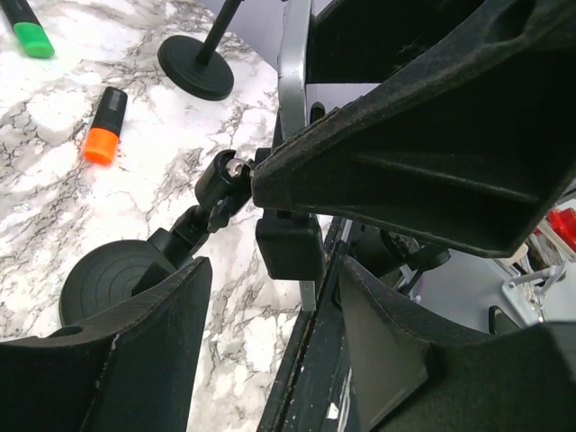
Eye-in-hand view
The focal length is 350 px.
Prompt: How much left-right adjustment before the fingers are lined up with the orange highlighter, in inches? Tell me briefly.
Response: About 7 in left, I think.

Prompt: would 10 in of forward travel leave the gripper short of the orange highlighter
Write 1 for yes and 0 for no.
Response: 0

